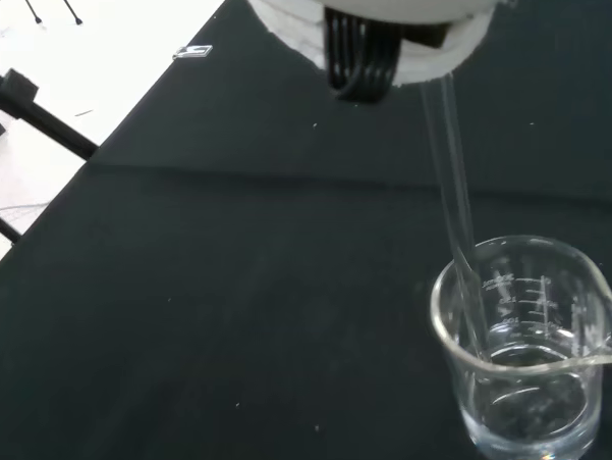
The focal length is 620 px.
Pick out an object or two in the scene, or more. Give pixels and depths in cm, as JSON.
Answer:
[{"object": "rod", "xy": [455, 215], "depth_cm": 41.6}]

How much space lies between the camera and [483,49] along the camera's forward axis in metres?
0.538

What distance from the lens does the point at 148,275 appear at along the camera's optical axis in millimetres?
466

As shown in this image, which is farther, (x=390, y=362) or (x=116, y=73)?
(x=116, y=73)

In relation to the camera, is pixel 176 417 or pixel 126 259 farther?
pixel 126 259

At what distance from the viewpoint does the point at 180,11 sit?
2623mm

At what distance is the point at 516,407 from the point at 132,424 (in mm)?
233

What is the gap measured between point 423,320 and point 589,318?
12.1cm

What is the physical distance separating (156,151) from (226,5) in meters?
0.266

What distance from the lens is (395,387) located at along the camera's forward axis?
34.4cm

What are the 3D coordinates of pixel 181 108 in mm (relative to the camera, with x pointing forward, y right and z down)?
(619, -123, -120)

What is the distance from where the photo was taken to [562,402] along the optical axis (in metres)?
0.252

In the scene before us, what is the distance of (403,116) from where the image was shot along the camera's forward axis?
1.661 ft

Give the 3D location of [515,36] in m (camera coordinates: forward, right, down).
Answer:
(0.537, 0.180, -0.167)

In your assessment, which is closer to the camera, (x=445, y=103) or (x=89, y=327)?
(x=89, y=327)

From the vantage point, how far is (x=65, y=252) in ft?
1.692

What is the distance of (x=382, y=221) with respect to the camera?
1.421ft

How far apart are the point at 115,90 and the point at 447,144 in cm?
207.4
